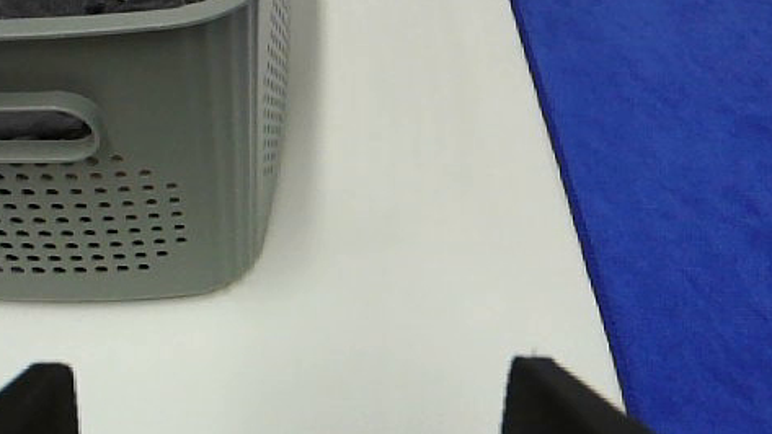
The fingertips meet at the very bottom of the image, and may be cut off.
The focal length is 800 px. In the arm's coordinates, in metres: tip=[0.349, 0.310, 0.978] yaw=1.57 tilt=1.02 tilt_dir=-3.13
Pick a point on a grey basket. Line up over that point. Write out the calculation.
Grey basket: pixel (150, 208)
Spot straight below the gripper: below the image
Offset right in the image ≈ -0.060 m
Offset up in the image ≈ 0.172 m
Image right, in the arm's axes = (cos(yaw), sin(yaw)) = (cos(1.57), sin(1.57)) = (0.001, 1.000)
Image up, in the arm's axes = (-sin(yaw), cos(yaw)) = (-1.000, 0.001)
Move = offset right × image right + offset up × image up = -0.060 × (0.001, 1.000) + 0.172 × (-1.000, 0.001) = (-0.172, -0.060) m
Target = tip + move = (0.349, 0.310) + (-0.172, -0.060) = (0.177, 0.250) m
Distance to move = √((-0.172)² + (-0.060)²) = 0.182 m
Already lined up (within 0.02 m)? 0.182 ≥ 0.02, so no
